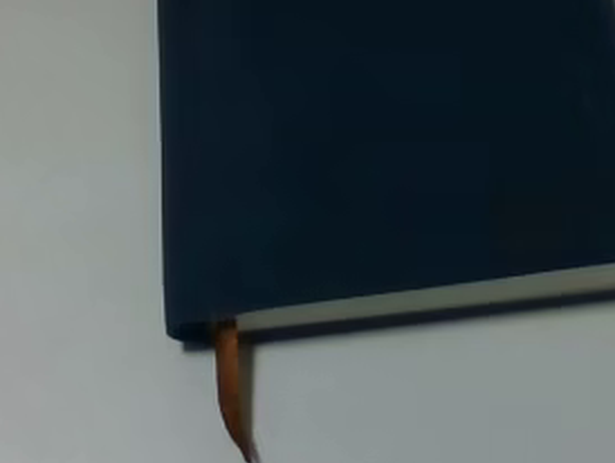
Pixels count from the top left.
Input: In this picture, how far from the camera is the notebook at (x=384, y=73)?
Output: Around 17.7 in
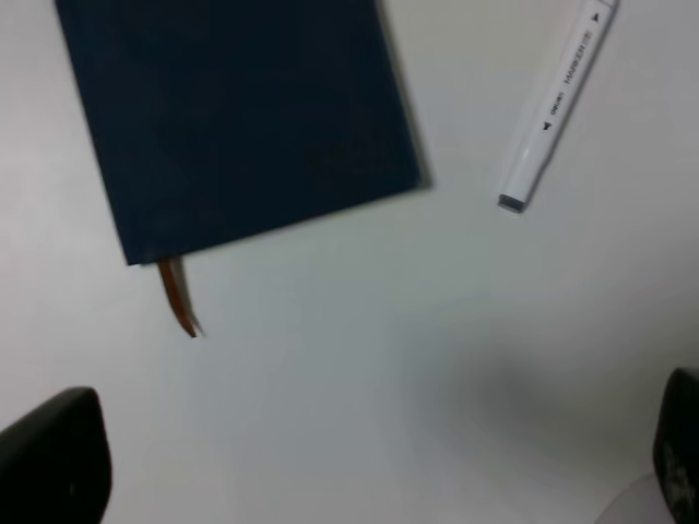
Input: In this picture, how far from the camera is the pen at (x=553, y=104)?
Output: Around 14.1 in
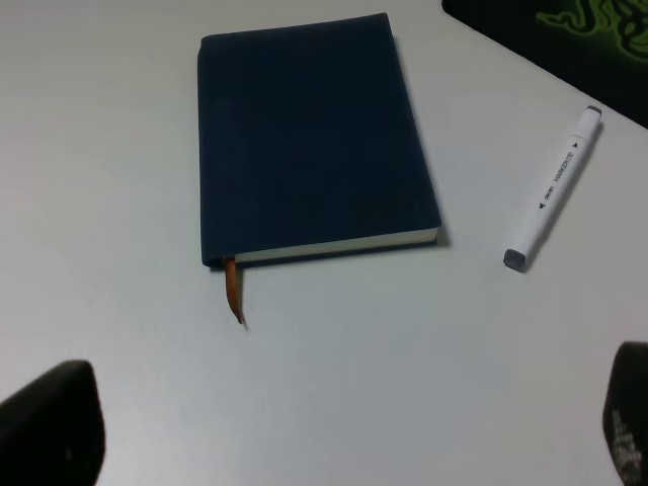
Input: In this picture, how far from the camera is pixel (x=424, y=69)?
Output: Around 19.8 in
